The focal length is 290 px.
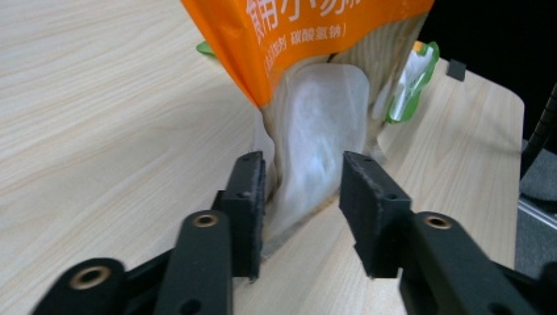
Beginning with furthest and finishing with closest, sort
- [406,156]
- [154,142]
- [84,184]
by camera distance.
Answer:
[406,156], [154,142], [84,184]

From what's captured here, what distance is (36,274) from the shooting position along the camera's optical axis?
0.444 feet

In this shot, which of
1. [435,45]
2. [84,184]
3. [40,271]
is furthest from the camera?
[435,45]

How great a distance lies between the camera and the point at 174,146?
199 mm

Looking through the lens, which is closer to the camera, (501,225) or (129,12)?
(501,225)

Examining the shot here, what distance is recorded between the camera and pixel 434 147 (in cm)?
24.9

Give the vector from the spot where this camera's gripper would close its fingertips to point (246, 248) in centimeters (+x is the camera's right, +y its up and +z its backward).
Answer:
(-1.8, -1.7, 3.8)

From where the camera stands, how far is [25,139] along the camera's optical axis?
0.594ft

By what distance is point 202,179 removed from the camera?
0.610ft

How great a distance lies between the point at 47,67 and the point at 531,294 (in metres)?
0.31

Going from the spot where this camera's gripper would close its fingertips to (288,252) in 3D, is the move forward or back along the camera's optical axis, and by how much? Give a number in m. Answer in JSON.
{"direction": "forward", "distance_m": 0.051}

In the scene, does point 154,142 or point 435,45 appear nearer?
point 154,142

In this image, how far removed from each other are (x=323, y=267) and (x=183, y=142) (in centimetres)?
12.5

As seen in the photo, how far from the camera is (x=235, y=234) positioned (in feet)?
0.24

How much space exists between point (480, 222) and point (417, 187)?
49mm

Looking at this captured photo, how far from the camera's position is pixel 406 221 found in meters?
0.07

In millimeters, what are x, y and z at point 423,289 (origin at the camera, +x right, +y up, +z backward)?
(34, -31, -66)

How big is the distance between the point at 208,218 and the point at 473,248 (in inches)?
2.40

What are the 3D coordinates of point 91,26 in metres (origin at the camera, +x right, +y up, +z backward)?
(-0.180, 0.126, -0.272)

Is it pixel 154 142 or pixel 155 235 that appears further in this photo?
pixel 154 142

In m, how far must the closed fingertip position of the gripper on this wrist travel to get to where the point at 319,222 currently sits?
0.08

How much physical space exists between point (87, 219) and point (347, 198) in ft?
0.47

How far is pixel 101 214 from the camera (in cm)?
15.9

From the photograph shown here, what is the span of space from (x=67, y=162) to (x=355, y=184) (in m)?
0.18

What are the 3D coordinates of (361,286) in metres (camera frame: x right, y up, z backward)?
(0.047, -0.073, -0.160)

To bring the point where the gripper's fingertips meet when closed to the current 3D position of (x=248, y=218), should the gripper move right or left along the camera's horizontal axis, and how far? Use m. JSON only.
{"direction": "left", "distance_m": 0.017}

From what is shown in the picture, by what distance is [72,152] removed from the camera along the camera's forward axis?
18.1 centimetres
